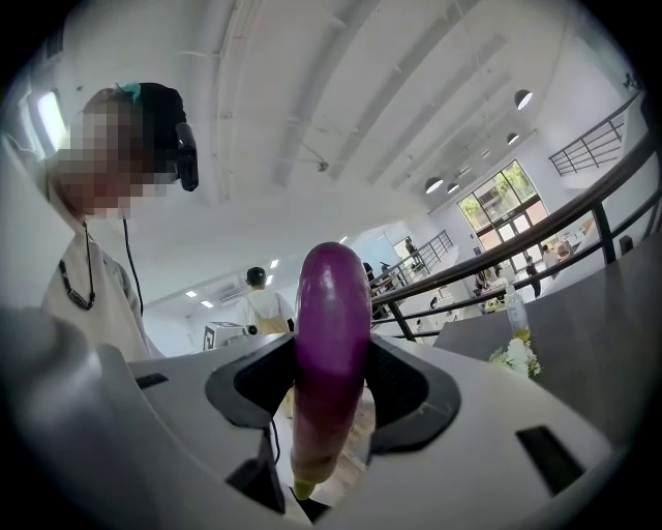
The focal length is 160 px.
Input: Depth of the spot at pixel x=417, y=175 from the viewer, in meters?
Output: 5.108 m from the camera.
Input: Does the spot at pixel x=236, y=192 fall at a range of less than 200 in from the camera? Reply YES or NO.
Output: YES.
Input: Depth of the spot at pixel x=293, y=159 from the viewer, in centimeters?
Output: Approximately 251.8 cm.
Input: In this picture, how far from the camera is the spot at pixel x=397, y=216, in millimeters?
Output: The spot at pixel x=397, y=216 sits about 5077 mm away.
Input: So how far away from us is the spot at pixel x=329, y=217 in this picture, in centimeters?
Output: It's roughly 357.2 cm from the lens.
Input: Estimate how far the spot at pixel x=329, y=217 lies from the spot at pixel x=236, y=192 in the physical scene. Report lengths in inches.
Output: I'd say 80.0 in.
